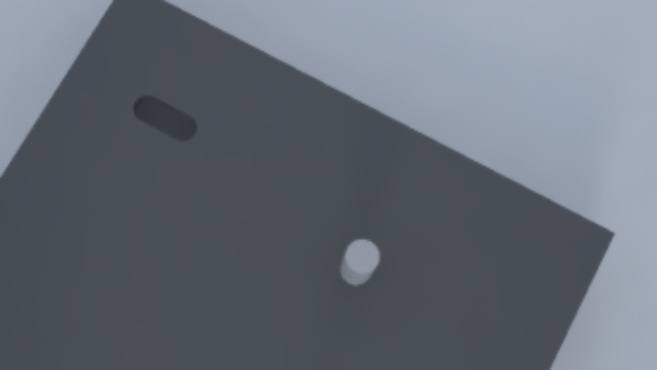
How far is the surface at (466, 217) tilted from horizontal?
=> 0°
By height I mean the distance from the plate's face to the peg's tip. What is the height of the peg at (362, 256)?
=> 0.02 metres
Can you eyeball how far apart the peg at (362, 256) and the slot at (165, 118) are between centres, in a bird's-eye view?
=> 0.07 metres
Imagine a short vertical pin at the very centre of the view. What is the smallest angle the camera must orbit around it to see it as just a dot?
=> 13°
